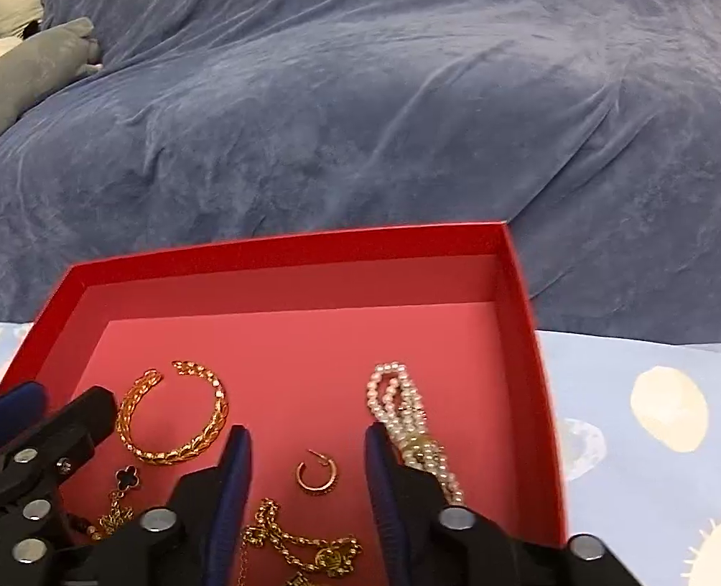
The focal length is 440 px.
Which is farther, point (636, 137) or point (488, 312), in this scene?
point (636, 137)

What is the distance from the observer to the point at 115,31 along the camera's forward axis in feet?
3.068

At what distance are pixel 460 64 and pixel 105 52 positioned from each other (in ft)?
3.296

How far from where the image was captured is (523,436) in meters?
0.150

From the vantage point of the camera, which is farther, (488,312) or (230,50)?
(230,50)

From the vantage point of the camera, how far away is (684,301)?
1.836 feet

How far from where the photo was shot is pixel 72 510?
0.161 meters

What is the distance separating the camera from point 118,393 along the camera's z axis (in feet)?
0.689

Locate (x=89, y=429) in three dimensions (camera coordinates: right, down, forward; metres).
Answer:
(-0.088, 0.045, 0.121)

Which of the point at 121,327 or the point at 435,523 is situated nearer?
the point at 435,523

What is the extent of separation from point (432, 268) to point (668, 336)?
1.984 feet

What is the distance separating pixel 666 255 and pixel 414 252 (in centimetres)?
55.2

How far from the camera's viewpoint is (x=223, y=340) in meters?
0.227

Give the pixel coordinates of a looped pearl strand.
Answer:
(407,422)

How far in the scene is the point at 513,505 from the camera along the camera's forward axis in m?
0.146

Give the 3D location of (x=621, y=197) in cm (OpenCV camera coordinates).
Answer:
(36.7, -13.6, 53.0)

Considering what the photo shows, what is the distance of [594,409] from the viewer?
0.572 feet

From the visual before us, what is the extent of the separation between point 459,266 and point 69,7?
4.809 feet
